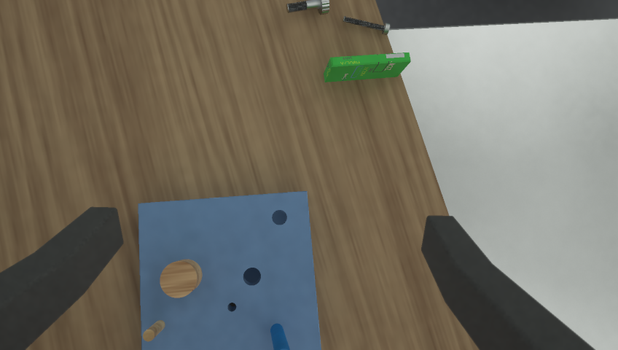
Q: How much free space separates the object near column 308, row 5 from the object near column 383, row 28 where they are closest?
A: 1.1 cm
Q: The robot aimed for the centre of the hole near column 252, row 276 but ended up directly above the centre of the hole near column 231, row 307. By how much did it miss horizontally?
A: 1.9 cm
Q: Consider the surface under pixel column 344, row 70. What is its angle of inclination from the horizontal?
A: 90°
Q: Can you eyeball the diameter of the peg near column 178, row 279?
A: 1.8 cm
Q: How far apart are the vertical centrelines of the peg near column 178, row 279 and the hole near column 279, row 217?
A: 6.0 cm
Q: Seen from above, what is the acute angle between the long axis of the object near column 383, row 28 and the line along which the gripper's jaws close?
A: 8°
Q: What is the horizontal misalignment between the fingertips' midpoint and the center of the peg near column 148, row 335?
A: 7.2 cm
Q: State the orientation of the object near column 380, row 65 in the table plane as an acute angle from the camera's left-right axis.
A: 8°
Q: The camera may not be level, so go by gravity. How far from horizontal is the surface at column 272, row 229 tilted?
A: 0°
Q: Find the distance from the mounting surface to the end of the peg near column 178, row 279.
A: 2.0 cm
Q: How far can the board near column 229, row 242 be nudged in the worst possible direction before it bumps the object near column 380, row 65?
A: 7.6 cm
